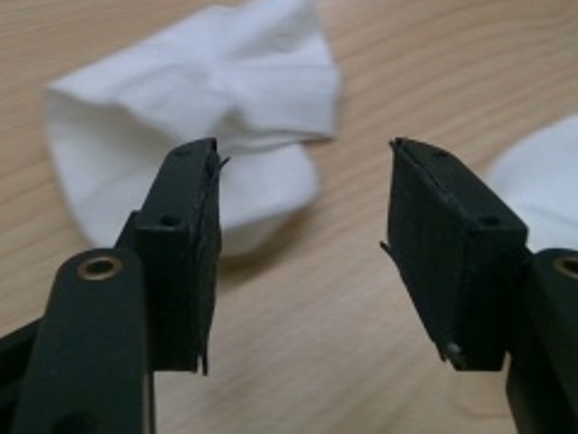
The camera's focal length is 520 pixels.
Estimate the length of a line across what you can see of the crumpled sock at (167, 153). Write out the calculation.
True size ≈ 10.0 cm
Edges: (66, 193), (337, 87)
Size in pixels = √((337 − 66)² + (193 − 87)²) = 291 px
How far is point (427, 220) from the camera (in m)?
0.09
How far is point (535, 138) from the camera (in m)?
0.18
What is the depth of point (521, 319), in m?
0.07
